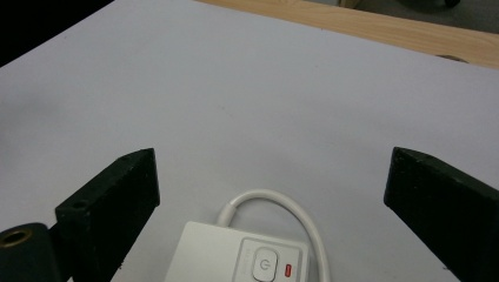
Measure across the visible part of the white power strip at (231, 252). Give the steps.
Real span: about 8.4 cm
Opposite edges: (175, 252), (307, 252)
Span in pixels = 307 - 175 = 132 px
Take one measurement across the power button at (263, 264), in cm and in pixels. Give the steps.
Real span: about 1.3 cm
Opposite edges: (254, 263), (276, 266)
Span in pixels = sqrt((276 - 254)^2 + (266 - 263)^2) = 22 px
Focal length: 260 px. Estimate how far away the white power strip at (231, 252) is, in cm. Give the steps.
Distance from the camera = focal length * real span / span in pixels = 260 * 8.4 / 132 = 16.5 cm
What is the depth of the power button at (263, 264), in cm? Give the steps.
Distance from the camera = focal length * real span / span in pixels = 260 * 1.3 / 22 = 15.4 cm
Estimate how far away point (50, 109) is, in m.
0.315
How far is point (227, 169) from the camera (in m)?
0.225
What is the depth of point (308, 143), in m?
0.228
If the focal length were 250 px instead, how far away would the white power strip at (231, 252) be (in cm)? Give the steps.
Distance from the camera = focal length * real span / span in pixels = 250 * 8.4 / 132 = 15.9 cm
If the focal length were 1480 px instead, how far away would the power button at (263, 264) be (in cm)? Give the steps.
Distance from the camera = focal length * real span / span in pixels = 1480 * 1.3 / 22 = 87.5 cm
